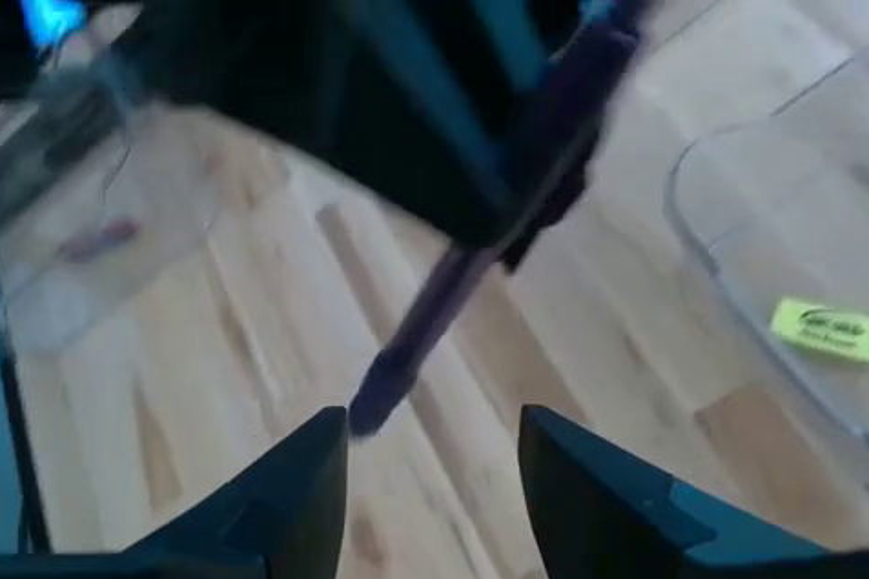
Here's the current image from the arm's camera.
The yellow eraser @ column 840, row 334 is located 27.1cm from the end effector's fingertips.
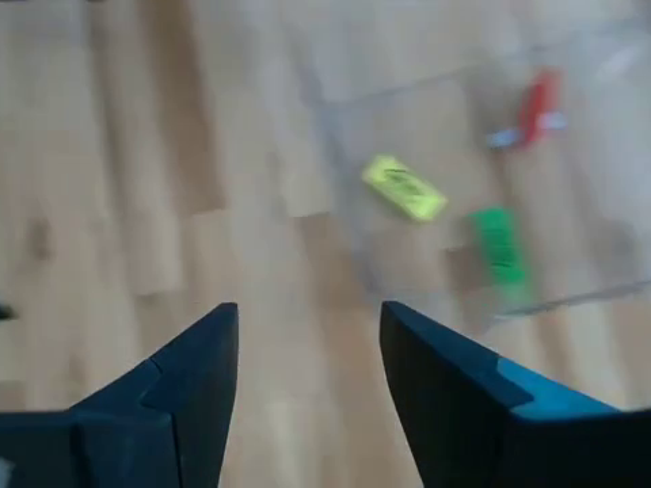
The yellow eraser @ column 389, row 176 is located 20.7cm from the end effector's fingertips.
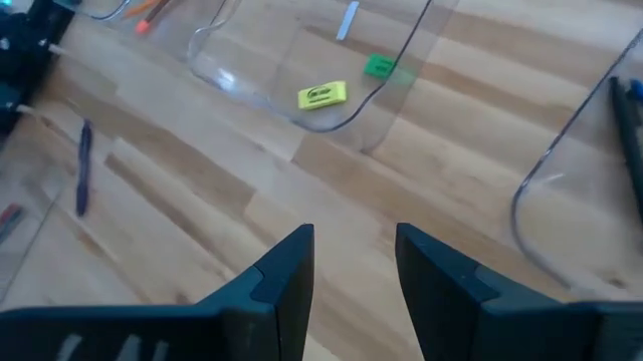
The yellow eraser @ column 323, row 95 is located 24.9cm from the end effector's fingertips.
